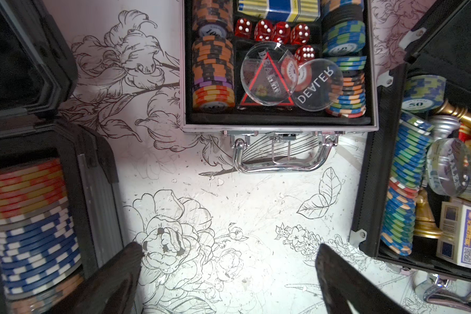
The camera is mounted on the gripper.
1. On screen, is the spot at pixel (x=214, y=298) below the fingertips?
Yes
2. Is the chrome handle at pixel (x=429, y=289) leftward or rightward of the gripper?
Right
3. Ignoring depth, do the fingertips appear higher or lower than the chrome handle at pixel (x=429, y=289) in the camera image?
Higher
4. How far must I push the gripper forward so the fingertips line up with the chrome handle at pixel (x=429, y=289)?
54mm
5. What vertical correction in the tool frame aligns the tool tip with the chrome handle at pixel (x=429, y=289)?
Down: 138mm
